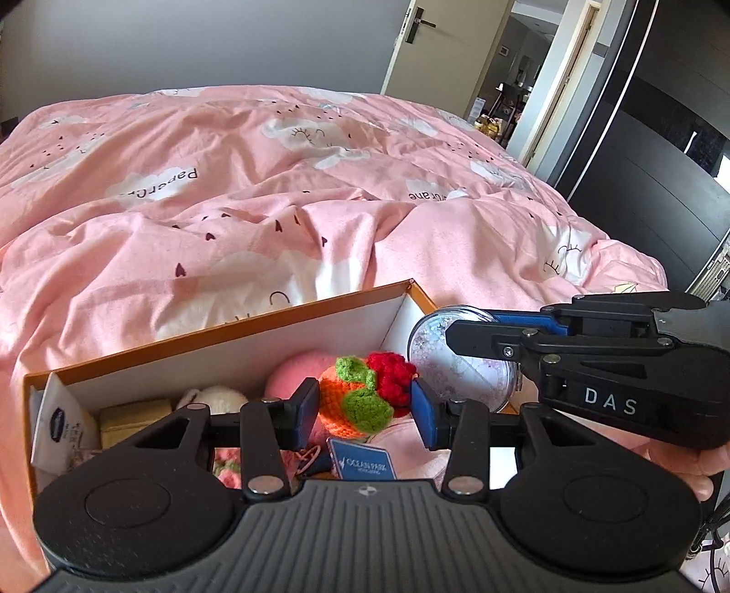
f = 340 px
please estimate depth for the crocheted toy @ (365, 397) about 14.2 cm
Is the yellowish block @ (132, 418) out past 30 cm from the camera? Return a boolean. false
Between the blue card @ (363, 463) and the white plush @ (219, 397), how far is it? about 10.6 cm
